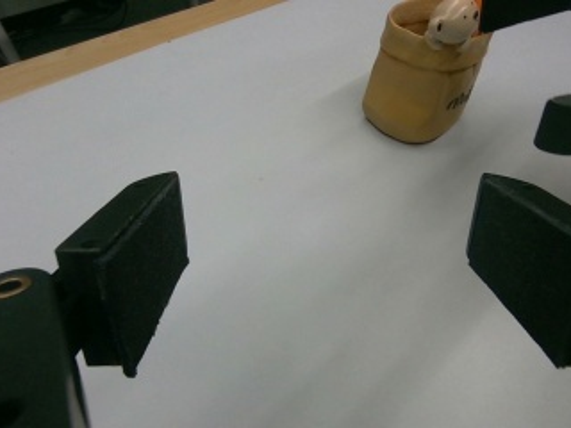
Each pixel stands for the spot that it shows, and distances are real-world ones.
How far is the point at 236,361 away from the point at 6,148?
239mm

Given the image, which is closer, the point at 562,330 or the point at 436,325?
the point at 562,330

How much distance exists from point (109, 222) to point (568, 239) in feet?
0.30

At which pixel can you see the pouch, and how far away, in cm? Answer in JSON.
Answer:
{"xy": [422, 84], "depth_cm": 25.5}

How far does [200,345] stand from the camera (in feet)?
0.64

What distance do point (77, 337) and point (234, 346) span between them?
129 millimetres

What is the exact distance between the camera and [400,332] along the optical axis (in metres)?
0.20

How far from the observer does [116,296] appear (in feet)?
0.24

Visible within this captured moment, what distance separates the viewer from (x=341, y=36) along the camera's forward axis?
40.2 centimetres

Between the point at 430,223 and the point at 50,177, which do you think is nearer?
the point at 430,223

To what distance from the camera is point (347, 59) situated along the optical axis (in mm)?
372

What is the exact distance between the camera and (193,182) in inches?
10.54

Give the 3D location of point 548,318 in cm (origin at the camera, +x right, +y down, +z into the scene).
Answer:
(5.6, 2.2, 7.9)

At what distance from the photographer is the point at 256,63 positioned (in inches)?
14.47

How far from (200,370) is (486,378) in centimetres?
13.7

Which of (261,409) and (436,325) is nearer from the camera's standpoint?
(261,409)

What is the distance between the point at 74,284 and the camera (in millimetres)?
72

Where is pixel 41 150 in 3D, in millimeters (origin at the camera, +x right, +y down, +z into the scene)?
(-178, -47, 289)
